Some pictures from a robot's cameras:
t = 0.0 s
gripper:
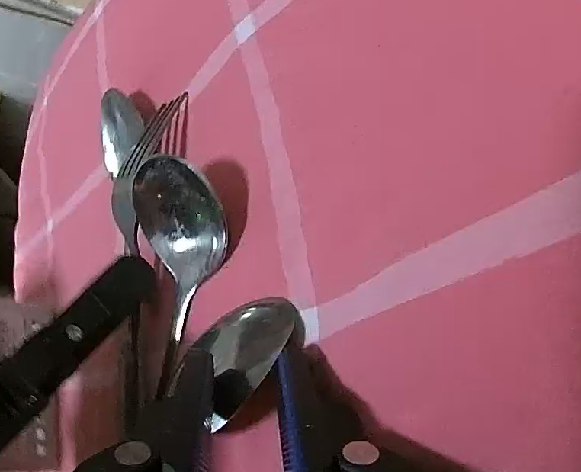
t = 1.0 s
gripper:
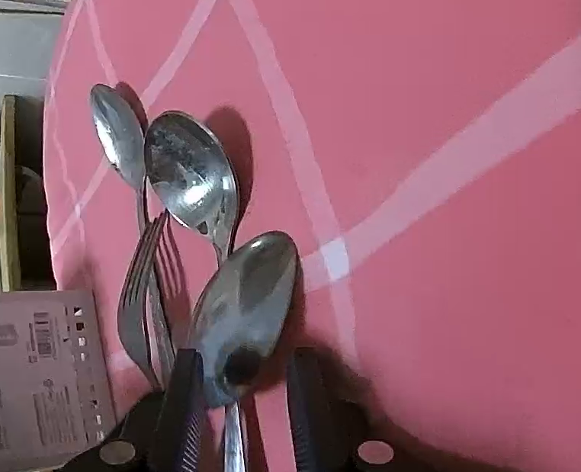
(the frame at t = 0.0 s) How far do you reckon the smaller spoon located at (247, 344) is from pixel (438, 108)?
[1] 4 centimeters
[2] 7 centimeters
2

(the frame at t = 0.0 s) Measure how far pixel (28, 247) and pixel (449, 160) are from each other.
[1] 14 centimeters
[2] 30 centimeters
2

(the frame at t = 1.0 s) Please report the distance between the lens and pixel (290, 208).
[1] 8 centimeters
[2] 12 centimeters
2

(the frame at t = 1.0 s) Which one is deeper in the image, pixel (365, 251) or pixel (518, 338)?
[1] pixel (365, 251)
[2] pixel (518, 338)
1

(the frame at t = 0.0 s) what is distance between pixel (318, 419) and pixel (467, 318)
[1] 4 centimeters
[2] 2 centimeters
1

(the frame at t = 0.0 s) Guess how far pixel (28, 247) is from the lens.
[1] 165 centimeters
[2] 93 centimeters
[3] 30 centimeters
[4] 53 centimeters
3

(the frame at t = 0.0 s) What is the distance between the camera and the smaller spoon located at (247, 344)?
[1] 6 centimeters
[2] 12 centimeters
2

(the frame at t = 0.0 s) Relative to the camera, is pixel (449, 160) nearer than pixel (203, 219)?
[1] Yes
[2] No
1

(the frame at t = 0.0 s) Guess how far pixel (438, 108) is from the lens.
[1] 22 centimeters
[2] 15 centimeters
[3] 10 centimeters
3

